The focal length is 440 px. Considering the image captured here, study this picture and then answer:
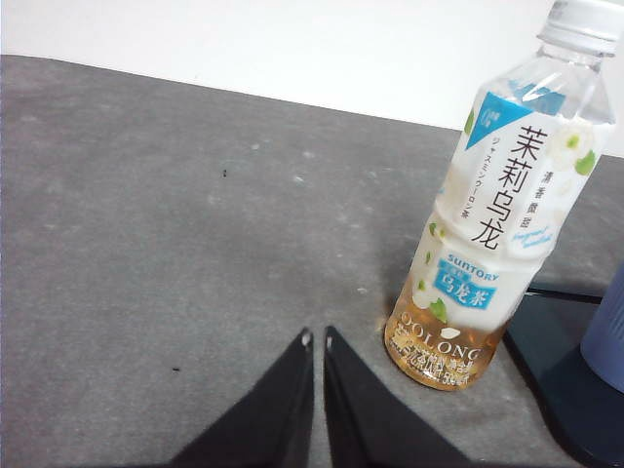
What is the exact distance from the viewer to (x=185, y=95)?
0.626 meters

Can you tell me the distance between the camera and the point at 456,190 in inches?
8.69

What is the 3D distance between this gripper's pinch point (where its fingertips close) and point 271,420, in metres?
0.047

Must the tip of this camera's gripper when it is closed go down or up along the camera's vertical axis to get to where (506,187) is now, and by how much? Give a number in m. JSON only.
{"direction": "up", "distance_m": 0.051}

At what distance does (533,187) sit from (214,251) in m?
0.230

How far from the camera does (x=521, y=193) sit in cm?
20.4

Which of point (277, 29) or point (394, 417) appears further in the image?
point (277, 29)

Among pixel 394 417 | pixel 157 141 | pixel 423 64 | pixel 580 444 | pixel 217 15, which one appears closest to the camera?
pixel 394 417

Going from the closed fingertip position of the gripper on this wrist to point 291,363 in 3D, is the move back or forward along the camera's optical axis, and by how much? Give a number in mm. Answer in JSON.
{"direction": "back", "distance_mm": 25}

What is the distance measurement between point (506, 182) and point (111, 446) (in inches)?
8.57

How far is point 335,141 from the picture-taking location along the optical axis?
1.943ft

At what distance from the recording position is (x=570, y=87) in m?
0.189

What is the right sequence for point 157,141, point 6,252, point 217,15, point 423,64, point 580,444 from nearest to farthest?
point 580,444 < point 6,252 < point 157,141 < point 217,15 < point 423,64

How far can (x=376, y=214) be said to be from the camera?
17.44 inches

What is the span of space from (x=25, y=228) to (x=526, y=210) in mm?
329

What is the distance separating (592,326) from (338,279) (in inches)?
7.13

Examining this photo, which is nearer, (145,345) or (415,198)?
(145,345)

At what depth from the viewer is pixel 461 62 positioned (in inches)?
27.01

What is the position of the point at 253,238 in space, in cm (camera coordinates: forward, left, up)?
(36.6, 5.4, -0.3)

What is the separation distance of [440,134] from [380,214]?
325 millimetres

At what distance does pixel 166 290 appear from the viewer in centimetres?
29.8

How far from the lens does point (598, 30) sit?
0.570 feet

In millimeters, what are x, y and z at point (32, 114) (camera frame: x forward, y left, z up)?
(479, 309, 130)

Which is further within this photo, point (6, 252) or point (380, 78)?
point (380, 78)

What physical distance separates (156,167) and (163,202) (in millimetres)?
67

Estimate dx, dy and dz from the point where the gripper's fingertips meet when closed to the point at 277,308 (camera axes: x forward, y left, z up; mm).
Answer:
(180, 30, -21)

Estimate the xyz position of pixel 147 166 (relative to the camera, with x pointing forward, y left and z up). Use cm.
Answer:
(43.3, 16.7, 6.7)
